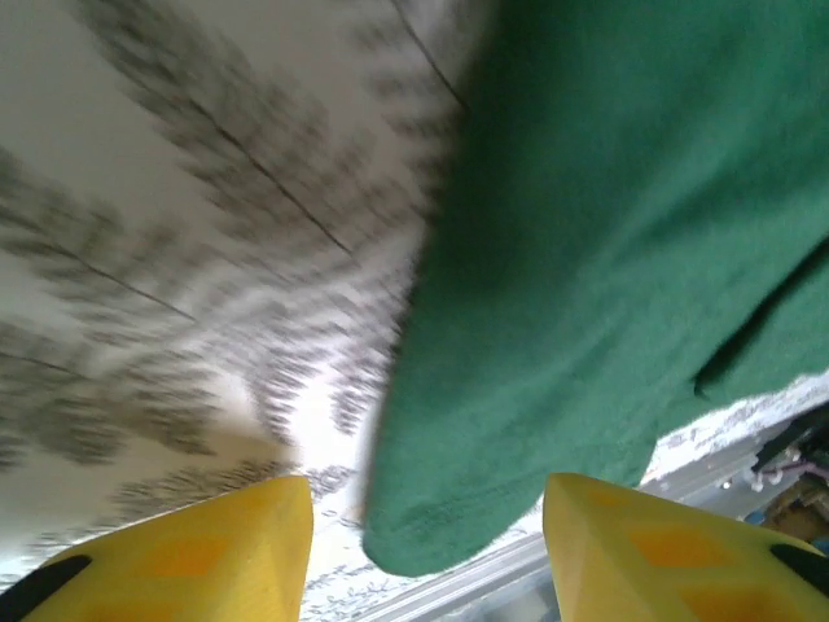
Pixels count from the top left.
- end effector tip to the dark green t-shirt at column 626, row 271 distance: 5.5cm
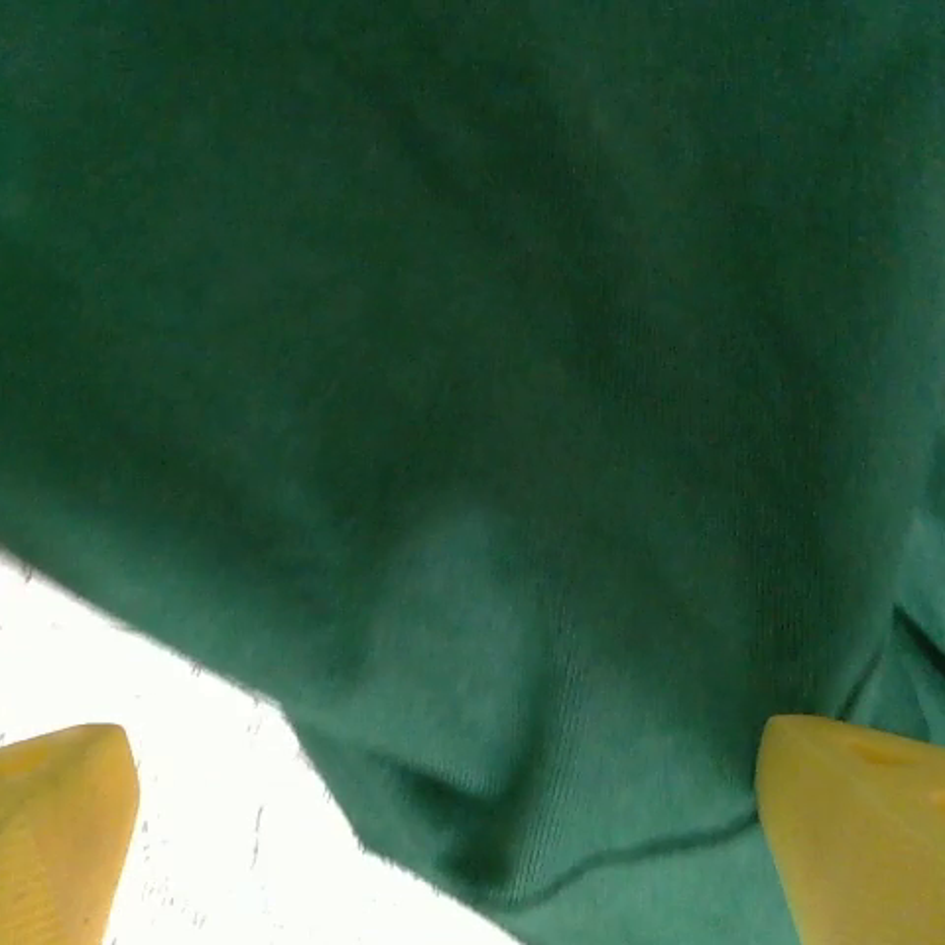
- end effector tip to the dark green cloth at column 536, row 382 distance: 4.9cm
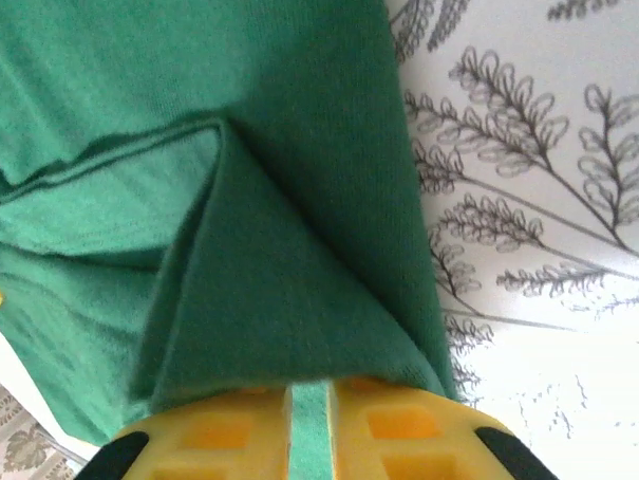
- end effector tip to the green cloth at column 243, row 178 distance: 4.9cm
